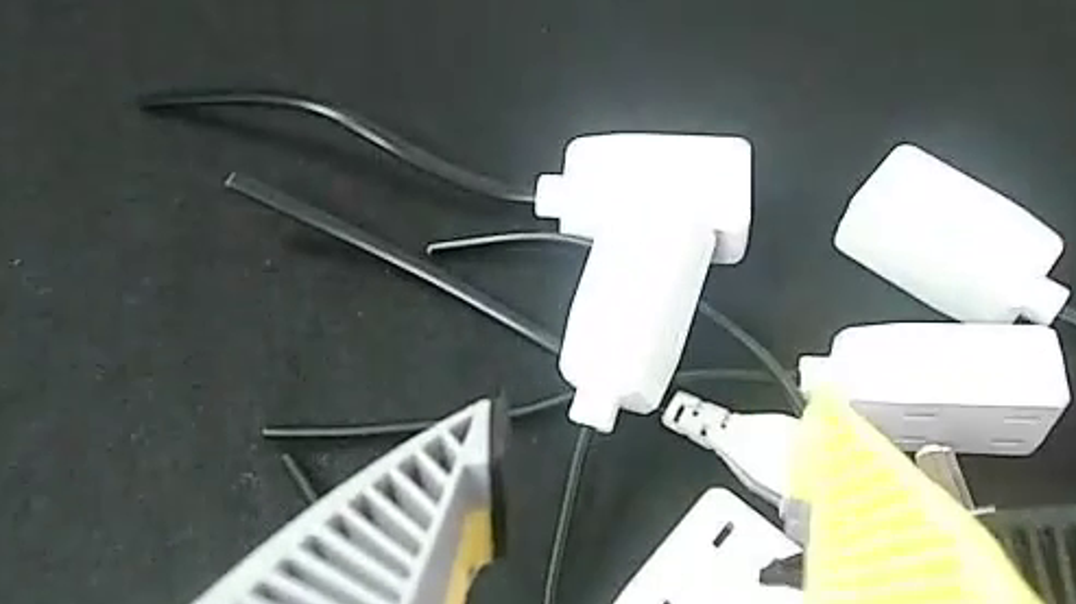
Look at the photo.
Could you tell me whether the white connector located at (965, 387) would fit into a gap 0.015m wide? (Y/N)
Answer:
N
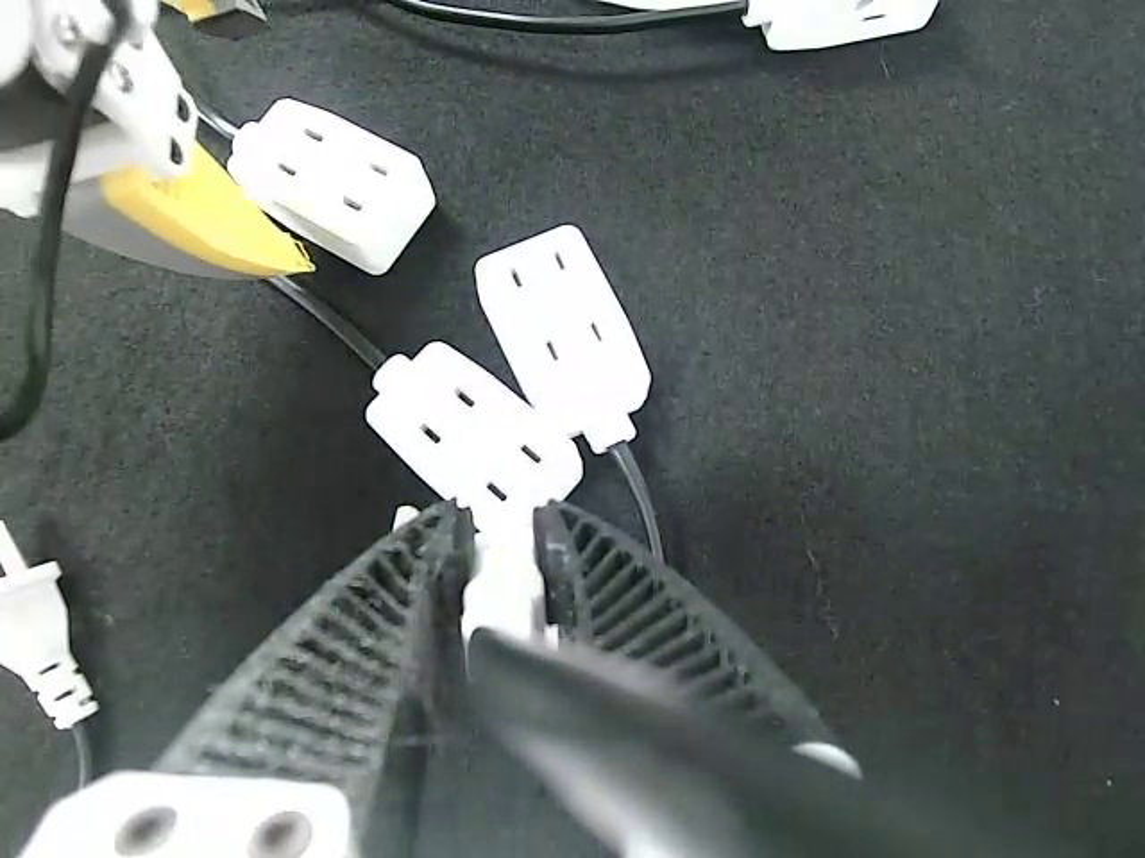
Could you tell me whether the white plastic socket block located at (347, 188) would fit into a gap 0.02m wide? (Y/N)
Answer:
N
